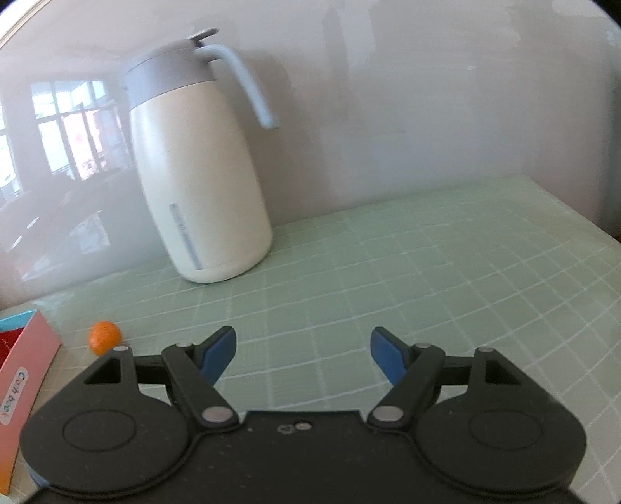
Which one's further back, the spot at (509, 309) or the spot at (103, 90)? Answer in a sentence. Of the pair the spot at (509, 309) and the spot at (103, 90), the one farther out is the spot at (103, 90).
How far from the camera would you say the spot at (132, 380) is? Report lengths in centimetres. Answer in a sentence. From where the picture was taken, the spot at (132, 380) is about 6.5 cm away.
Could you estimate how far the spot at (347, 217) is from the camera? Report lengths in centimetres. Answer in a sentence. Relative to the camera, the spot at (347, 217) sits at a depth of 38.3 cm.
Next, the distance between the spot at (364, 30) and the spot at (347, 217). Report lengths in centimetres. Answer in a sentence. The distance of the spot at (364, 30) from the spot at (347, 217) is about 27.3 cm.
Looking at this photo, what's the depth of the spot at (245, 387)? Report lengths in centimetres. Answer in a sentence. Along the camera's viewing axis, the spot at (245, 387) is 19.5 cm out.
I need to know: is the spot at (364, 30) over 12 cm from the camera? (Y/N) Y
what is distance of the spot at (363, 354) to the camera
Report lengths in centimetres. Answer in a sentence. The spot at (363, 354) sits 20.0 cm from the camera.
